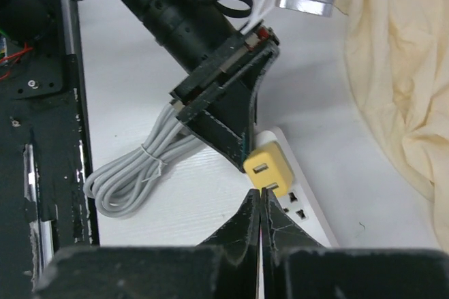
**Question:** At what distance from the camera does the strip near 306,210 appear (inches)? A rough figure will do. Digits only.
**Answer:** 12

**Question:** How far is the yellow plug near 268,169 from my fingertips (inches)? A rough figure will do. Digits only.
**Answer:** 4

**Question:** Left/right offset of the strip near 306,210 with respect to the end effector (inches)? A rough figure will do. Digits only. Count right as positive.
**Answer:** 2

